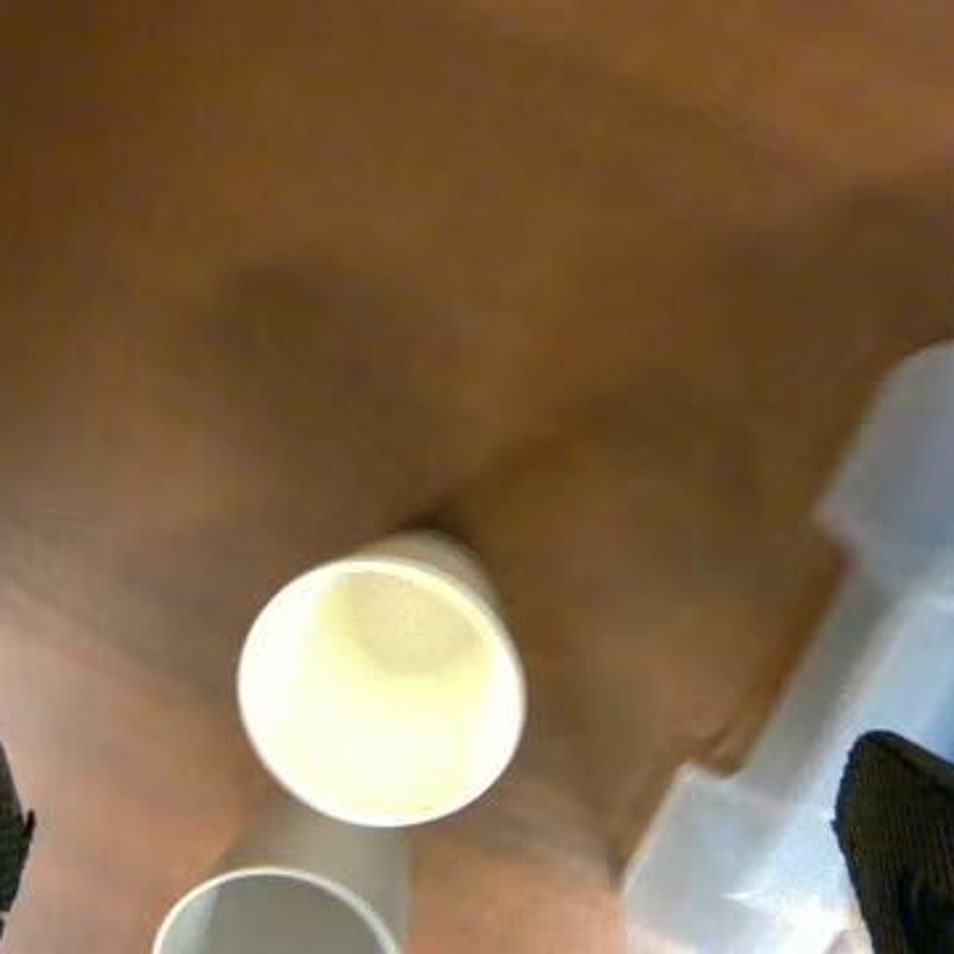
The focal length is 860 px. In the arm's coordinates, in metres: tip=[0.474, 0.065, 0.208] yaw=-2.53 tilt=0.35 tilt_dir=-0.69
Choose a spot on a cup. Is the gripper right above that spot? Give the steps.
Cup: pixel (380, 679)
Spot straight below the gripper: (497, 503)
Error right in the picture ≈ -0.042 m
Error up in the picture ≈ -0.065 m
Picture right, in the arm's axes = (cos(yaw), sin(yaw)) = (cos(-2.53), sin(-2.53)) = (-0.819, -0.574)
Picture up, in the arm's axes = (-sin(yaw), cos(yaw)) = (0.574, -0.819)
Move = error right × picture right + error up × picture up = -0.042 × (-0.819, -0.574) + (-0.065) × (0.574, -0.819) = (-0.003, 0.077) m
Goal = tip + move = (0.474, 0.065) + (-0.003, 0.077) = (0.471, 0.142) m
Length of the move = √((-0.003)² + 0.077²) = 0.077 m
Lined up (within 0.02 m)? 0.077 ≥ 0.02, so no
